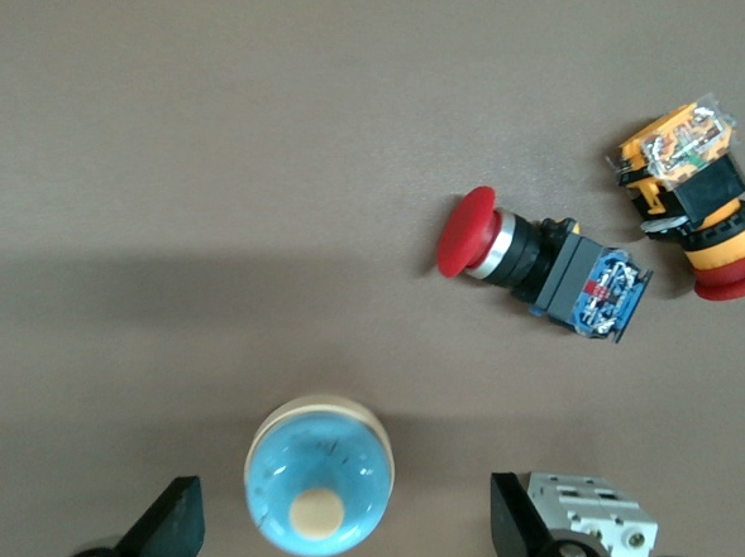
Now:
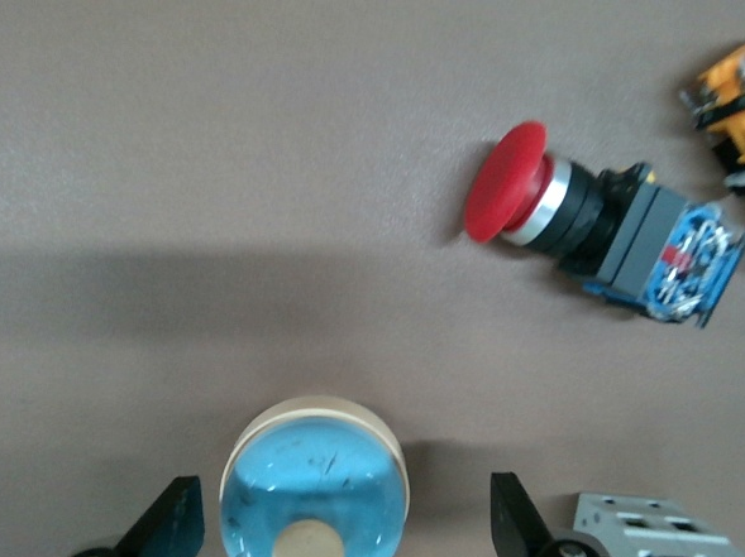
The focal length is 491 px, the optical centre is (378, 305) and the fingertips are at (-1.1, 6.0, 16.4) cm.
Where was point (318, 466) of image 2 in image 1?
[324, 448]
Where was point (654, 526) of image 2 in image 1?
[584, 495]
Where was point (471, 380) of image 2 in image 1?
[443, 382]
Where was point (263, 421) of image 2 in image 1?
[280, 414]
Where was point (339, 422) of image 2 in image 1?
[339, 416]
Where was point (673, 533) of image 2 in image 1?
[597, 500]
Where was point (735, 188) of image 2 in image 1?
[648, 233]
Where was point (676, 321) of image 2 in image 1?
[597, 337]
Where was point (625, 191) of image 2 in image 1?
[558, 238]
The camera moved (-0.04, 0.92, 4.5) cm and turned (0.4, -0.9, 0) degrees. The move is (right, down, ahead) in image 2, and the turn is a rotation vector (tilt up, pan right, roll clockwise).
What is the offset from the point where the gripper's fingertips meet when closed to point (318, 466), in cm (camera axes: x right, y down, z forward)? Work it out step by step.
Same point in image 1: (324, 448)
Lens distortion: small
Without the rotation = (324, 448) rotated by (-0.4, 0.9, 0) degrees = (332, 451)
Disparity in y = 451 − 466 = -15 px
Pixels from centre = 451 − 305 = 146 px
Depth = (focal length × move down − pixels from centre × move ahead) / disparity = (491 × 0.92 − 146 × 4.5) / (-15) = (451.72 − 657) / (-15) = -205.28 / (-15) = 13.7 cm
Right of the camera = (x − centre x) × depth / focal length = (318 − 378) × 13.7 / 491 = -1.7 cm
Down from the camera = (y − centre y) × depth / focal length = (466 − 305) × 13.7 / 491 = 4.5 cm
Offset = (right, down, depth) − fingertips = (-1.7, 4.5, 13.7) − (-1.1, 6.0, 16.4) = (-0.6, -1.5, -2.7) cm
Between the fingers? maybe
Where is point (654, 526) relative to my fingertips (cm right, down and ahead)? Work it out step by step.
Same point in image 1: (584, 495)
Lens distortion: small
Without the rotation = (584, 495) rotated by (-0.4, 0.9, 0) degrees = (594, 500)
Disparity in x = 594 − 654 = -60 px
Pixels from centre = 594 − 378 = 216 px
Depth = (focal length × move right − pixels from centre × move ahead) / disparity = (491 × (-0.04) − 216 × 4.5) / (-60) = (-19.64 − 972) / (-60) = -991.64 / (-60) = 16.5 cm
Right of the camera = (x − centre x) × depth / focal length = (654 − 378) × 16.5 / 491 = 9.3 cm
Down from the camera = (y − centre y) × depth / focal length = (526 − 305) × 16.5 / 491 = 7.4 cm
Offset = (right, down, depth) − fingertips = (9.3, 7.4, 16.5) − (-1.1, 6.0, 16.4) = (10.4, 1.4, 0.1) cm
Between the fingers? no
